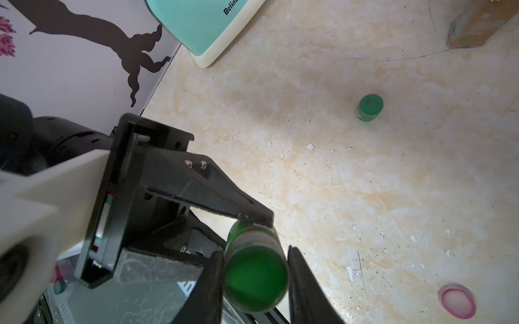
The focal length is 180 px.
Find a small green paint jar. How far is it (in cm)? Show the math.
Pixel: (370, 106)
Edge pixels: (360, 101), (378, 113)
Span in pixels = √((378 − 360)² + (113 − 101)²) = 22 px
Real span ≈ 3.2 cm
Depth = focal length × real span ÷ span in pixels = 180 × 3.2 ÷ 22 = 26.2 cm
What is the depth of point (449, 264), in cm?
25.4
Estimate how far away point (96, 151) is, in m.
0.10
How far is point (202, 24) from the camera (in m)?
0.37
